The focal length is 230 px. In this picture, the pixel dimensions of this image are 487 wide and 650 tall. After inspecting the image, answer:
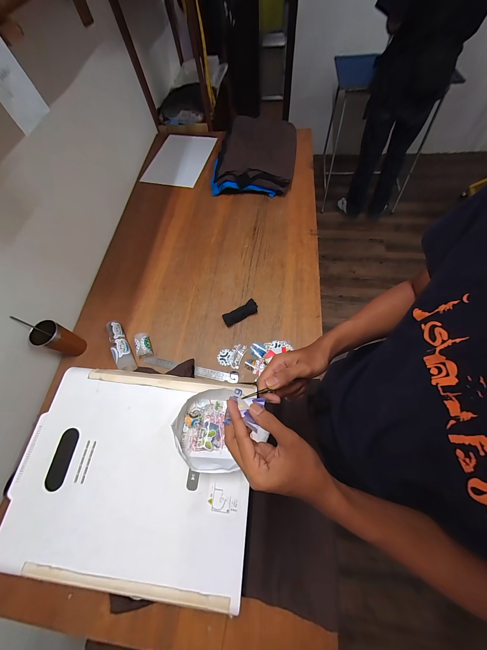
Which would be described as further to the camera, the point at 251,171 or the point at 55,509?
the point at 251,171

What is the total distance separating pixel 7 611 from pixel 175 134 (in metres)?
1.964

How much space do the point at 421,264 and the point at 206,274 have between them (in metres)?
1.790

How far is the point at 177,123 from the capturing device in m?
1.328

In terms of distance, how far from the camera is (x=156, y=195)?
110.7cm

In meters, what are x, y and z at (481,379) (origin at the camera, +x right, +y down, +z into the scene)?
(0.234, 0.053, 0.226)

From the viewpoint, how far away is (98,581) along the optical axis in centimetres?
43.4

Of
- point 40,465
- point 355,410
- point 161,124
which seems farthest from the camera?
point 161,124

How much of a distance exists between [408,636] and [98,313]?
1.885 m

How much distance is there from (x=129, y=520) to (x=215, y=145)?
5.318 feet

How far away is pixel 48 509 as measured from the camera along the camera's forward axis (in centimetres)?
48.3

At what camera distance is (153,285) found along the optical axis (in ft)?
2.967

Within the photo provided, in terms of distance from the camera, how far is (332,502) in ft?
0.857

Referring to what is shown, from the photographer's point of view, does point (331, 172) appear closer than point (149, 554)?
No

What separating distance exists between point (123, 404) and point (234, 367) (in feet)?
1.089

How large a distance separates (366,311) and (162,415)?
499 mm

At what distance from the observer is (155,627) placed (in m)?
0.522

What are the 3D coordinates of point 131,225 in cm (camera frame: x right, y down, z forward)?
(-51.0, -45.4, 105.2)

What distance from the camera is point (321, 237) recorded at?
2.026 m

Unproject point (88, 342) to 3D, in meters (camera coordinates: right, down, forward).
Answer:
(-0.565, 0.064, 0.839)

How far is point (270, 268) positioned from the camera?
91.5 centimetres

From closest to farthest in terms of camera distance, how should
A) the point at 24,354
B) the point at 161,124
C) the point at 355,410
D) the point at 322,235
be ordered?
the point at 355,410, the point at 24,354, the point at 161,124, the point at 322,235
